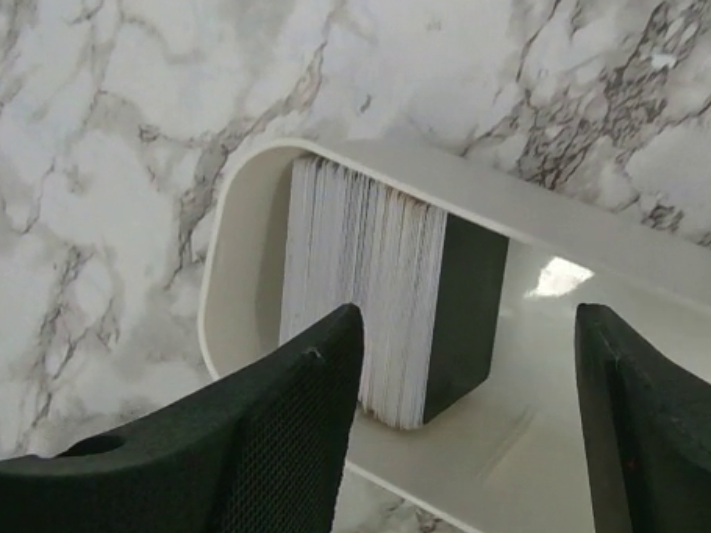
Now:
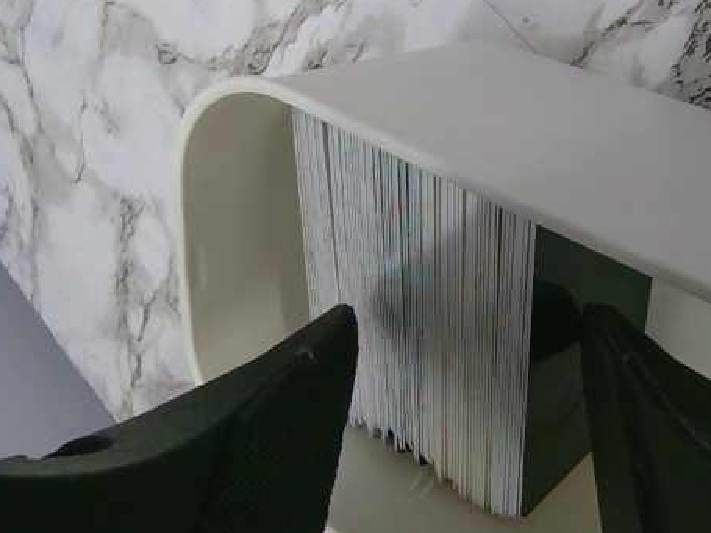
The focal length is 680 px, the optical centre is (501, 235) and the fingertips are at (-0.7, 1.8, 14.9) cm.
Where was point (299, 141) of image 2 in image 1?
[296, 188]
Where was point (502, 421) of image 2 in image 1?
[412, 365]
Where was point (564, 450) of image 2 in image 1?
[459, 379]
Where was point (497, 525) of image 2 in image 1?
[403, 436]
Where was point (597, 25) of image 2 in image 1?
[474, 135]
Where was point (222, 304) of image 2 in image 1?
[224, 314]
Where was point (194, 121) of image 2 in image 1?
[245, 162]
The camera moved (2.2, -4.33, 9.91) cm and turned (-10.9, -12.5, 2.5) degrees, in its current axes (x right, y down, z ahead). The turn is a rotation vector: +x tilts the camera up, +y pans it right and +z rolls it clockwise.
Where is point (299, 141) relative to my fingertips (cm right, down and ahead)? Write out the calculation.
In image 1: (296, 188)
Lens distortion: small
Without the rotation = (296, 188) rotated by (10.9, 12.5, -2.5) degrees = (442, 65)
Disparity in x = 442 − 299 = 143 px
Pixels from centre = 442 − 501 = -59 px
Depth = (focal length × move right − pixels from centre × move ahead) / disparity = (680 × 2.2 − (-59) × 9.91) / 143 = (1496 − (-584.69)) / 143 = 2080.69 / 143 = 14.6 cm
Right of the camera = (x − centre x) × depth / focal length = (299 − 501) × 14.6 / 680 = -4.3 cm
Down from the camera = (y − centre y) × depth / focal length = (141 − 235) × 14.6 / 680 = -2.0 cm
From the fingertips = (right, down, depth) − fingertips = (-4.3, -2.0, 14.6) − (-0.7, 1.8, 14.9) = (-3.6, -3.8, -0.3) cm
Would the fingertips close on that exact spot? no
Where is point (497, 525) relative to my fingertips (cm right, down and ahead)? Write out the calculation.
In image 1: (403, 436)
Lens distortion: small
Without the rotation = (403, 436) rotated by (10.9, 12.5, -2.5) degrees = (559, 301)
Disparity in y = 301 − 525 = -224 px
Pixels from centre = 301 − 235 = 66 px
Depth = (focal length × move down − pixels from centre × move ahead) / disparity = (680 × (-4.33) − 66 × 9.91) / (-224) = (-2944.4 − 654.06) / (-224) = -3598.46 / (-224) = 16.1 cm
Right of the camera = (x − centre x) × depth / focal length = (497 − 501) × 16.1 / 680 = -0.1 cm
Down from the camera = (y − centre y) × depth / focal length = (525 − 235) × 16.1 / 680 = 6.9 cm
From the fingertips = (right, down, depth) − fingertips = (-0.1, 6.9, 16.1) − (-0.7, 1.8, 14.9) = (0.6, 5.1, 1.2) cm
Would the fingertips close on that exact spot? no
